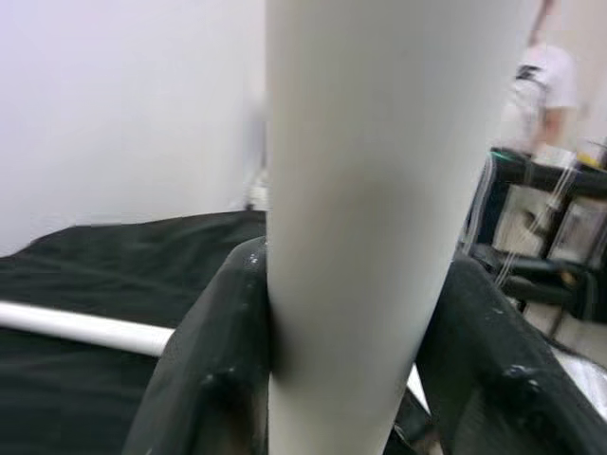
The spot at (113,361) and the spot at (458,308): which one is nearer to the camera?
The spot at (458,308)
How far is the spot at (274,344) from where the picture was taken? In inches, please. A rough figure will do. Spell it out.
Three inches
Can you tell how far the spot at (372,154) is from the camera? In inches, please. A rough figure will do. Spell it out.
Two inches
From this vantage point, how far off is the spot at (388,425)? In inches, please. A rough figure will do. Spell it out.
Three inches
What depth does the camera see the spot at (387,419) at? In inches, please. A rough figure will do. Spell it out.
Three inches
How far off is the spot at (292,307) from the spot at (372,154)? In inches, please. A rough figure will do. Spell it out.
One inch
